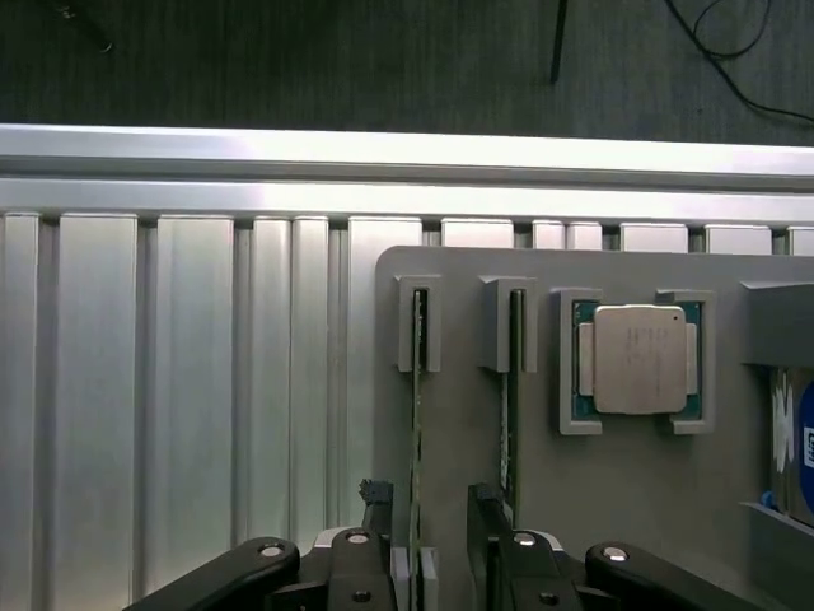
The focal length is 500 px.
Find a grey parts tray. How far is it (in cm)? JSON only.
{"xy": [656, 483], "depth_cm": 21.1}
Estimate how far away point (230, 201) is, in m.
0.21
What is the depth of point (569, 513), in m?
0.21
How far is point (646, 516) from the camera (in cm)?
21.0
